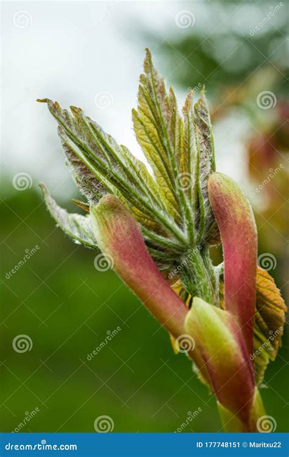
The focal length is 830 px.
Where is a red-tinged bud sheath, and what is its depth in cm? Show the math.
Position in the image: (237, 251)
Opposite edges: (225, 175), (252, 353)
Span in pixels = √((252 - 225)² + (353 - 175)²) = 180 px
True span ≈ 3.0 cm
Distance from the camera = focal length × true span / span in pixels = 830 × 3.0 / 180 = 13.8 cm
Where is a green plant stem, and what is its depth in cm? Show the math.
Position in the image: (200, 275)
Opposite edges: (191, 249), (212, 304)
Span in pixels = √((212 - 191)² + (304 - 249)²) = 59 px
True span ≈ 1.0 cm
Distance from the camera = focal length × true span / span in pixels = 830 × 1.0 / 59 = 14.1 cm
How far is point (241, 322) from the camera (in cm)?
13.2
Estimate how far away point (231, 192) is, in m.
0.139
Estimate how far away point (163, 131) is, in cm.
14.5
